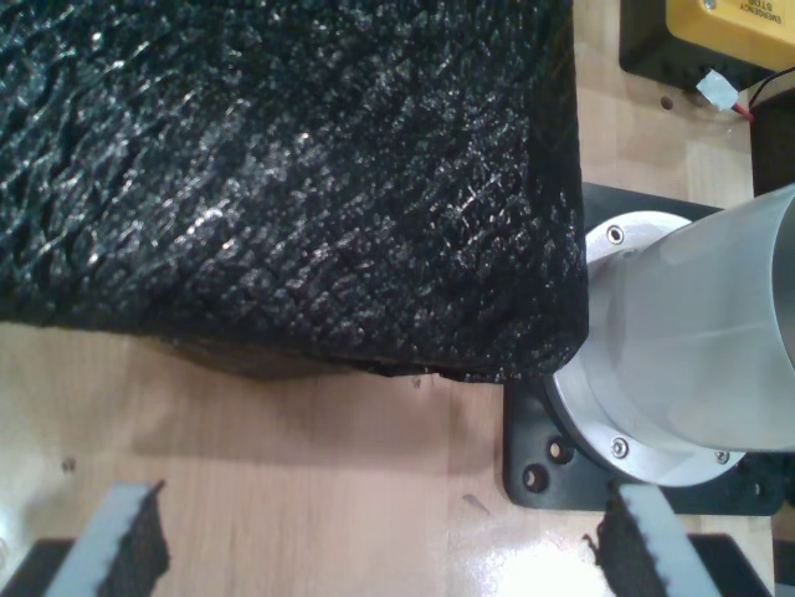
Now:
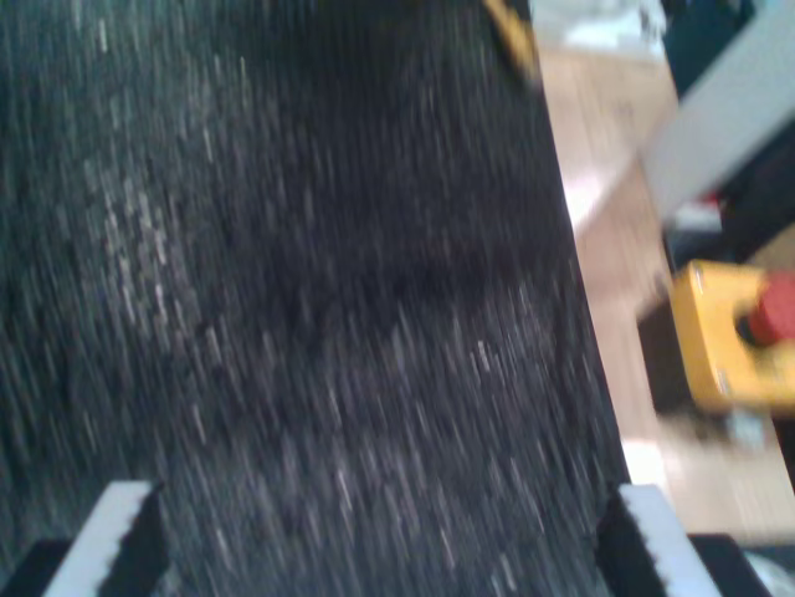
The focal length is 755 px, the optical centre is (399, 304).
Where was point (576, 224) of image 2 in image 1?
out of view
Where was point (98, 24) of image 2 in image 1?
out of view
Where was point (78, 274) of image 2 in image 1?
out of view
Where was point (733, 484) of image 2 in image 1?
[688, 161]
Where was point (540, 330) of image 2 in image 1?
out of view
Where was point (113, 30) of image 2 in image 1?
out of view
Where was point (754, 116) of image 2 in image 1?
out of view
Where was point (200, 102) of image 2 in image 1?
out of view
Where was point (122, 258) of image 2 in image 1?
out of view
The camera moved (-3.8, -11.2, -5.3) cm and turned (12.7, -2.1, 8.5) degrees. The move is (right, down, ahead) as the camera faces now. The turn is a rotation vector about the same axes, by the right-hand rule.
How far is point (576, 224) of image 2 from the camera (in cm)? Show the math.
Same point in image 1: out of view, so can't triangulate
Depth ~ 49.0 cm
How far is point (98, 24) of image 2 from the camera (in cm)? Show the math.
Same point in image 1: out of view, so can't triangulate
Depth ~ 38.6 cm
